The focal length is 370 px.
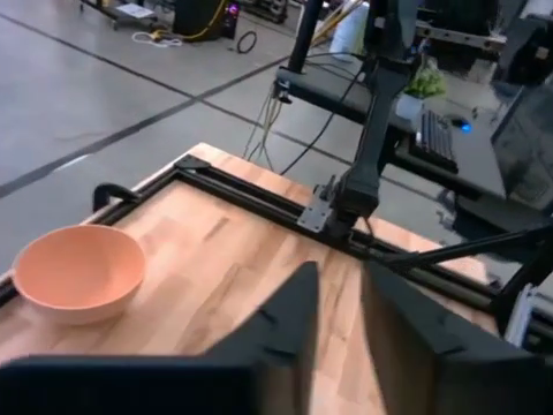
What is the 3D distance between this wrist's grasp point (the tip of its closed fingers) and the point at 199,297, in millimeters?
514

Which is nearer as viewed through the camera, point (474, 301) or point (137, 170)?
point (474, 301)

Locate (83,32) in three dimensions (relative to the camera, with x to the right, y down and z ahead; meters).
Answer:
(-1.969, -1.791, 3.995)

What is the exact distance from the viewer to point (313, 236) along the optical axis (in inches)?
30.27

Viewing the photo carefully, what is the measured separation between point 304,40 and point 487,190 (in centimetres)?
70.3

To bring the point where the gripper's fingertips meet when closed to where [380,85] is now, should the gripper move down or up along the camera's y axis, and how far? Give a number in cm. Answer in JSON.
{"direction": "up", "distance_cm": 24.6}

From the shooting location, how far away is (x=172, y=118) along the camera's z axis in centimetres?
302.7

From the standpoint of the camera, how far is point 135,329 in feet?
1.72

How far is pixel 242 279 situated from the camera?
0.64m

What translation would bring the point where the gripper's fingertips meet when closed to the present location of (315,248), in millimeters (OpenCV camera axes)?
(60, 63, 643)

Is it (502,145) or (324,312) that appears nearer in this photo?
(324,312)

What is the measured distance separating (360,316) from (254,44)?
5.27 metres

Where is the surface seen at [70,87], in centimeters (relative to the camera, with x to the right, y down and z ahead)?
(-158.5, -93.3, 302.5)

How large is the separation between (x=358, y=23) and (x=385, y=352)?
4.819ft

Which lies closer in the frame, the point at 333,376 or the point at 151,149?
the point at 333,376

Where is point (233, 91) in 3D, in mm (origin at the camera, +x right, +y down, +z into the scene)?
(-420, -1150, 3767)

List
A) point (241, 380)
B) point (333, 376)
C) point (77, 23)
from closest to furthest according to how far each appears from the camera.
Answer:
point (241, 380) → point (333, 376) → point (77, 23)

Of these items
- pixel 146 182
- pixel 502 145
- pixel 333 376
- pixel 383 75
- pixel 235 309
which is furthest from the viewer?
pixel 502 145

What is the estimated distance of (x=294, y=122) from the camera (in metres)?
3.40

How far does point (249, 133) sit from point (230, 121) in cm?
22.3

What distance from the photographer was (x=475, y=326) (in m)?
0.07

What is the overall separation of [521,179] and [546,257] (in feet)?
4.81

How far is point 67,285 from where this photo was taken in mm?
535

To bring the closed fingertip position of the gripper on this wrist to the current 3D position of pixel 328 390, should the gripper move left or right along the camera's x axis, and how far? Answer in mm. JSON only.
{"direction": "right", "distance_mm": 54}

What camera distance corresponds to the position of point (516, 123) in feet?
5.88

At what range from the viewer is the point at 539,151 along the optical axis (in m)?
1.76

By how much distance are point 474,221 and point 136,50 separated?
12.152ft
